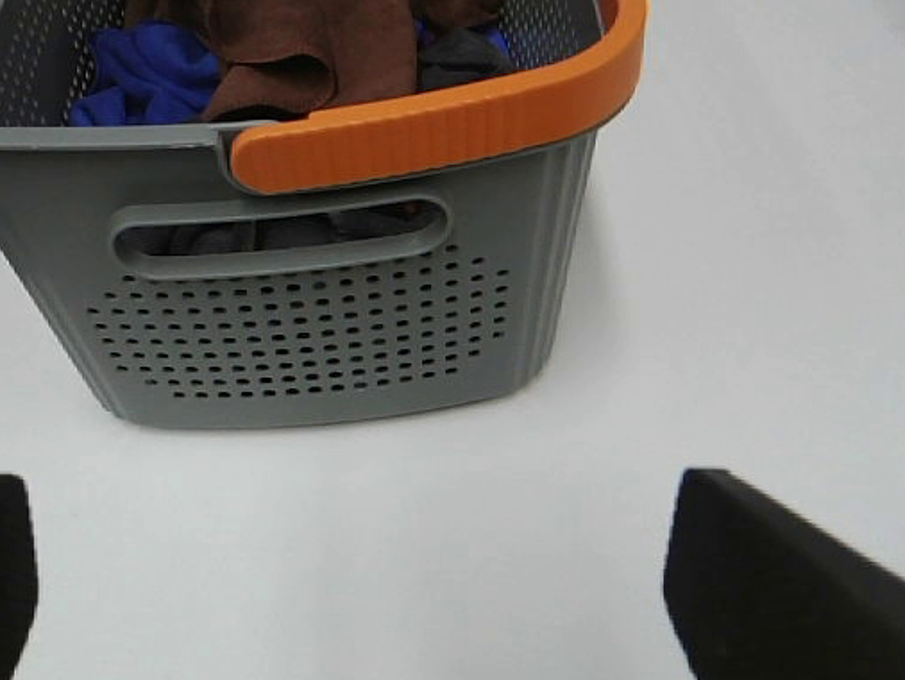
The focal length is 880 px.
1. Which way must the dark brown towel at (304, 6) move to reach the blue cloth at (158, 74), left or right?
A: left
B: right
A: left
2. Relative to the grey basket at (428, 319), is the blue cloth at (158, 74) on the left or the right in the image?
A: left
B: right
A: left
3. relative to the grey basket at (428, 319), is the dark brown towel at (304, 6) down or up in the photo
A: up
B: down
A: up
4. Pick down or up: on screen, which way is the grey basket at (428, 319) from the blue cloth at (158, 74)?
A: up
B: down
B: down
